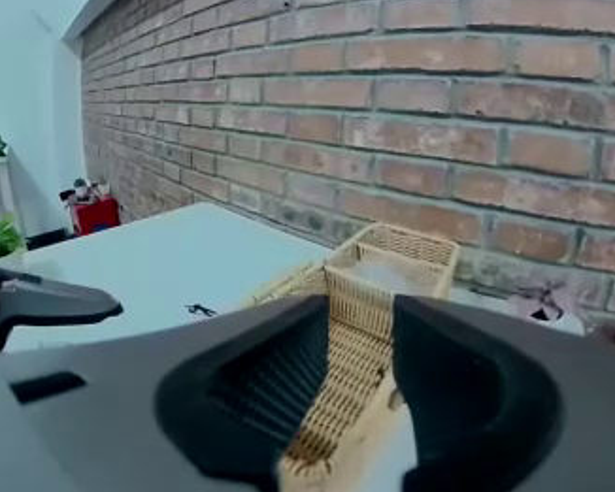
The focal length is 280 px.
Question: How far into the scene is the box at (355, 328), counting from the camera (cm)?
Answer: Approximately 32.6 centimetres.

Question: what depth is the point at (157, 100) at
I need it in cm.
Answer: Approximately 76.7 centimetres.

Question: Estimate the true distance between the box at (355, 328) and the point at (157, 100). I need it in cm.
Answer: Approximately 85.4 centimetres.

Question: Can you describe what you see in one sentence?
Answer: My dark gripper fingers are in front of a wicker basket on a white table beside a brick wall, with a small black object lying on the table and a red container in the background.

